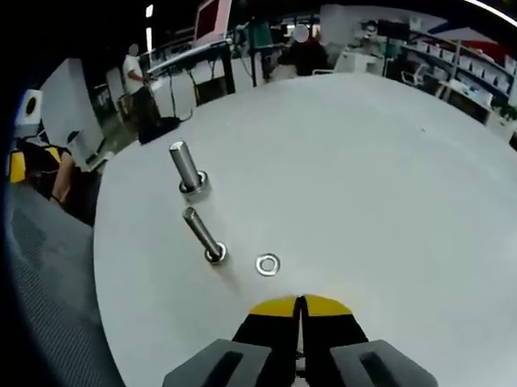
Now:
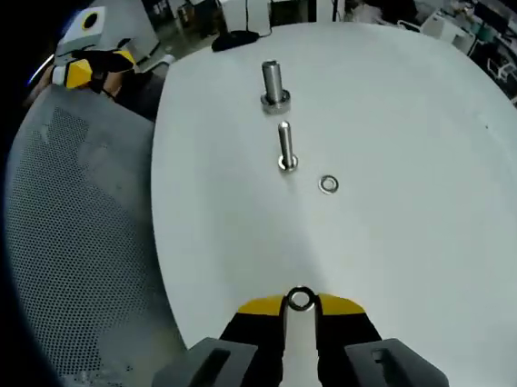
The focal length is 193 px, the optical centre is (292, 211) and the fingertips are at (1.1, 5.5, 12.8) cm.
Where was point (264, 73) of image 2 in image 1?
[174, 159]
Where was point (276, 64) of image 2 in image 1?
[184, 148]
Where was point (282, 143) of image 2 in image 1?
[197, 234]
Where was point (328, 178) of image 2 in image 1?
[266, 257]
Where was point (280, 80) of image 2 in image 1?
[192, 163]
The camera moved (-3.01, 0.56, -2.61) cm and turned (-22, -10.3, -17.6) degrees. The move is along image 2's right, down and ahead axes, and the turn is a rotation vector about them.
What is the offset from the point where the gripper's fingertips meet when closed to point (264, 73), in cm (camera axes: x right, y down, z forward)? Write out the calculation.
Same point in image 1: (174, 159)
Lens distortion: too large to triangulate
Depth ≈ 16.3 cm
Right of the camera ≈ -2.9 cm
Down from the camera ≈ -14.5 cm
From the fingertips = (right, down, depth) - fingertips = (-2.9, -14.5, 16.3) - (1.1, 5.5, 12.8) = (-4.0, -20.0, 3.5) cm
Would the fingertips close on that exact spot? no
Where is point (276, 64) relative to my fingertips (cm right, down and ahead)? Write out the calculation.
Same point in image 1: (184, 148)
Lens distortion: too large to triangulate
Depth ≈ 15.6 cm
Right of the camera ≈ -1.7 cm
Down from the camera ≈ -15.1 cm
From the fingertips = (right, down, depth) - fingertips = (-1.7, -15.1, 15.6) - (1.1, 5.5, 12.8) = (-2.8, -20.6, 2.8) cm
Would the fingertips close on that exact spot? no
